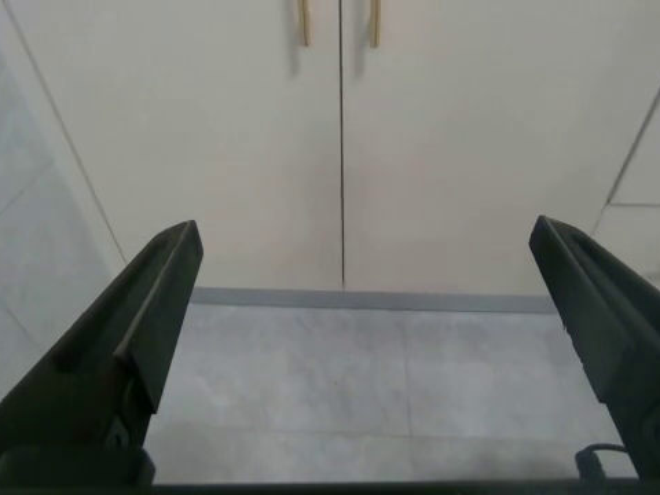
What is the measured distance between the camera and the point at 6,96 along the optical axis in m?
0.597

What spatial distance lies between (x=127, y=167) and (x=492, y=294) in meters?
0.720

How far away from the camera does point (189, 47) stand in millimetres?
569

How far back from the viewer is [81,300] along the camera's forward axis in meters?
0.774

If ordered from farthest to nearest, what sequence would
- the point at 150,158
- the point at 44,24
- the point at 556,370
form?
the point at 556,370, the point at 150,158, the point at 44,24

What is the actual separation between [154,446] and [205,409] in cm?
10.0

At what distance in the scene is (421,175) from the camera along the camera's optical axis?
0.677 metres

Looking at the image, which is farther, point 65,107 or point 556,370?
point 556,370

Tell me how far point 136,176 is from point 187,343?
369mm

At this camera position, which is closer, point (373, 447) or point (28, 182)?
point (28, 182)

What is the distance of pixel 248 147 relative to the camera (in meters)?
0.660

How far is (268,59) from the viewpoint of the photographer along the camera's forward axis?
57.3 centimetres

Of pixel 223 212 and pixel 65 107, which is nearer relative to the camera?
pixel 65 107

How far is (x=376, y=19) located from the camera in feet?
1.691

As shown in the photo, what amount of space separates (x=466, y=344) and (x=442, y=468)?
0.258 metres

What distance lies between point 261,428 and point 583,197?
0.653m

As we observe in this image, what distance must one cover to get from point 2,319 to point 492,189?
28.71 inches

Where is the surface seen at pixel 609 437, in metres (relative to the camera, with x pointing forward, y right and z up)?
(0.737, 0.474, -0.323)

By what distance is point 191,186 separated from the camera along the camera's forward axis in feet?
2.334

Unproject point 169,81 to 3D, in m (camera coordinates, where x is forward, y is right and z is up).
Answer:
(0.601, -0.216, 0.223)

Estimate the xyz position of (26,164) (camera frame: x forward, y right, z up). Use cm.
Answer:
(63.6, -43.4, 11.9)

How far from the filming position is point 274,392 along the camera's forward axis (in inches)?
32.26

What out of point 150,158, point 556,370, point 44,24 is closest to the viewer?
point 44,24
